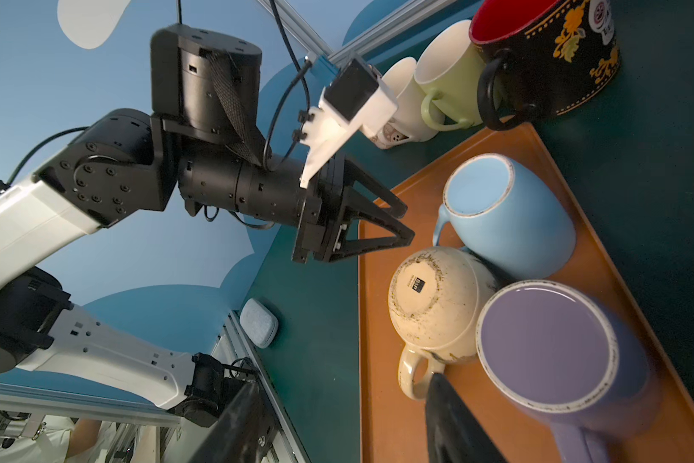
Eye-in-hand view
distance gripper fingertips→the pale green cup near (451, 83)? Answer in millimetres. 366 mm
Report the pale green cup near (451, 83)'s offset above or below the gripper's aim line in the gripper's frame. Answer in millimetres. 81 mm up
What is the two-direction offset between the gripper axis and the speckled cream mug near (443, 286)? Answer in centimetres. 9.7 cm right and 5.7 cm down
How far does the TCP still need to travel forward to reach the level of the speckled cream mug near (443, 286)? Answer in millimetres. 129 mm
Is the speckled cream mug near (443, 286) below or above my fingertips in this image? above
